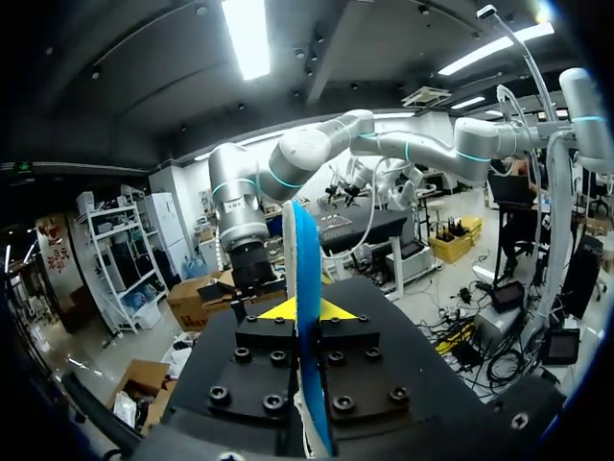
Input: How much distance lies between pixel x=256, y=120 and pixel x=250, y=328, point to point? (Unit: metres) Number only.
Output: 4.837
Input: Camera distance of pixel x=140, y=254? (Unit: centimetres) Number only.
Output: 262.0
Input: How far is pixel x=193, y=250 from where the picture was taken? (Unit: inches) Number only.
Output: 160.8
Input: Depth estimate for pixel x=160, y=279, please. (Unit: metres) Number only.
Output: 2.786
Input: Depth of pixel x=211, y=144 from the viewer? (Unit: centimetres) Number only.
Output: 406.5
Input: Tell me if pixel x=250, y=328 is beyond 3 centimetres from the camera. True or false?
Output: True
